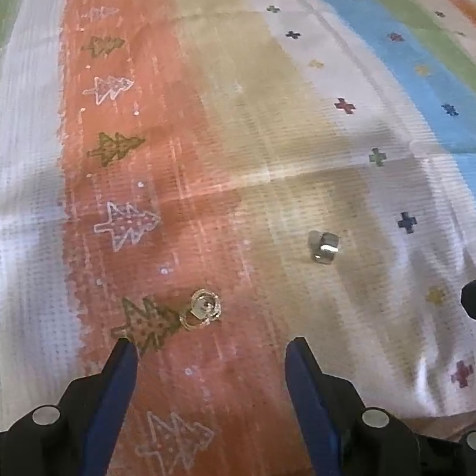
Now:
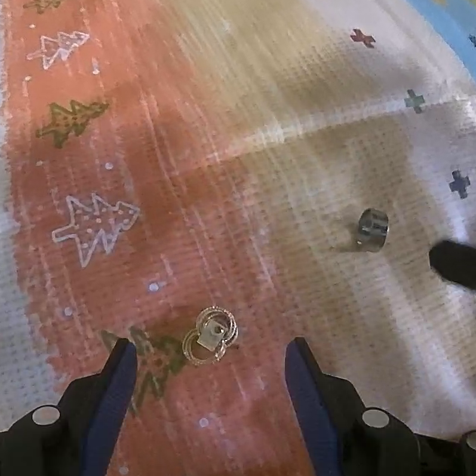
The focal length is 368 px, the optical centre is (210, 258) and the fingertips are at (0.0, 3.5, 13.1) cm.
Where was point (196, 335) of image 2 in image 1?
[190, 308]
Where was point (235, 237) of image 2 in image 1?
[225, 244]
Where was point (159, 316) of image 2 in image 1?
[165, 292]
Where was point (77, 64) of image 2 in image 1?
[122, 104]
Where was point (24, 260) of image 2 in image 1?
[70, 242]
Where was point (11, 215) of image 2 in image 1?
[63, 209]
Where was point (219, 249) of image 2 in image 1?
[213, 251]
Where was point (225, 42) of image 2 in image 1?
[236, 101]
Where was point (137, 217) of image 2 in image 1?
[158, 223]
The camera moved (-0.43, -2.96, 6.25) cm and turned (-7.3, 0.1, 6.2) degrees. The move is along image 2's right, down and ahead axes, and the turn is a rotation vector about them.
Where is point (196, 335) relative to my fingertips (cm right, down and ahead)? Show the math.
Same point in image 1: (190, 308)
Lens distortion: small
Without the rotation = (190, 308) rotated by (7.3, -0.1, -6.2) degrees = (192, 263)
Shift in y = 263 - 335 = -72 px
Pixels from centre = 263 - 258 = 5 px
Depth = (focal length * move down - pixels from centre * move ahead) / shift = (368 * (-2.96) - 5 * 6.25) / (-72) = (-1089.28 - 31.25) / (-72) = -1120.53 / (-72) = 15.6 cm
Right of the camera = (x - centre x) * depth / focal length = (196 - 210) * 15.6 / 368 = -0.6 cm
Down from the camera = (y - centre y) * depth / focal length = (335 - 258) * 15.6 / 368 = 3.3 cm
Offset = (right, down, depth) - fingertips = (-0.6, 3.3, 15.6) - (0.0, 3.5, 13.1) = (-0.6, -0.2, 2.5) cm
Would closing now pinch that exact spot? no
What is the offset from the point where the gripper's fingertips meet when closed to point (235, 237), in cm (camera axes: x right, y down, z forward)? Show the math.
Same point in image 1: (225, 244)
Lens distortion: small
Without the rotation = (225, 244) rotated by (7.3, -0.1, -6.2) degrees = (220, 195)
Shift in y = 195 - 237 = -42 px
Pixels from centre = 195 - 258 = -63 px
Depth = (focal length * move down - pixels from centre * move ahead) / shift = (368 * (-2.96) - (-63) * 6.25) / (-42) = (-1089.28 - (-393.75)) / (-42) = -695.53 / (-42) = 16.6 cm
Right of the camera = (x - centre x) * depth / focal length = (235 - 210) * 16.6 / 368 = 1.1 cm
Down from the camera = (y - centre y) * depth / focal length = (237 - 258) * 16.6 / 368 = -0.9 cm
Offset = (right, down, depth) - fingertips = (1.1, -0.9, 16.6) - (0.0, 3.5, 13.1) = (1.1, -4.4, 3.5) cm
Would closing now pinch that exact spot? no
